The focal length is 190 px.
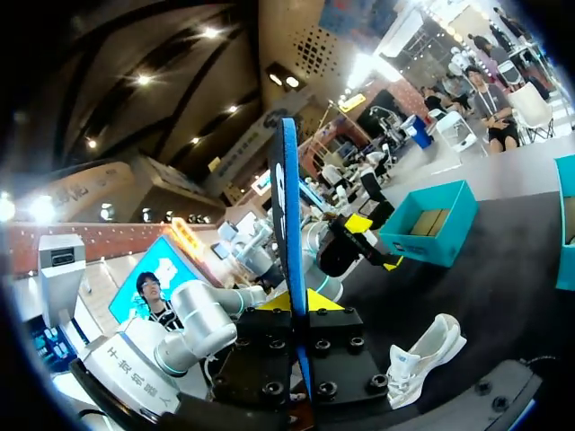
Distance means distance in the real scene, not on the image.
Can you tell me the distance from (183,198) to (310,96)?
18.016ft

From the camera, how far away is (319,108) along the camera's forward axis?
19.197ft

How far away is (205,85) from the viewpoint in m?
3.84

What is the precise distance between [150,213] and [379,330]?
5450 millimetres

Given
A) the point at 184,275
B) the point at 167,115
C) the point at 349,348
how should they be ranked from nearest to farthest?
the point at 349,348
the point at 184,275
the point at 167,115

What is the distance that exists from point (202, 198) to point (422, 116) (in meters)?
7.80

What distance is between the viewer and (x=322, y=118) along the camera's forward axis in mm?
6001

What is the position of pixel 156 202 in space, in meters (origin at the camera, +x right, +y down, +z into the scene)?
(-3.857, -0.492, 3.993)

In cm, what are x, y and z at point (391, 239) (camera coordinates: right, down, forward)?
(38.1, 7.8, 72.9)

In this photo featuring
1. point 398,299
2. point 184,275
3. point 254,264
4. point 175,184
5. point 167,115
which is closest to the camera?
point 398,299

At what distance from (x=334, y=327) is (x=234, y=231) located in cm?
219.5

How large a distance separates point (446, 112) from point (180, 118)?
262.07 inches

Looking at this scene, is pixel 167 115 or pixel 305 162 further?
pixel 305 162

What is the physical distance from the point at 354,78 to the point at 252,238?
6.18m

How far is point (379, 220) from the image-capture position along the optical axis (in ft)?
7.57

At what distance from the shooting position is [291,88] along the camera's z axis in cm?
553.6

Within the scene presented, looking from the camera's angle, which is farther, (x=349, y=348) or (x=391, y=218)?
(x=391, y=218)

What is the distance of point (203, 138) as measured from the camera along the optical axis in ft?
17.82

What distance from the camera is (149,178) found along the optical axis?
142.03 inches

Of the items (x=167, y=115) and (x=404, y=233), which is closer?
(x=404, y=233)

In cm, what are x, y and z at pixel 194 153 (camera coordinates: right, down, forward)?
(-369.6, -236.3, 555.6)

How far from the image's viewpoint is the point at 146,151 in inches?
149.01

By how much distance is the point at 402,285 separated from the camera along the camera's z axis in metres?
0.61
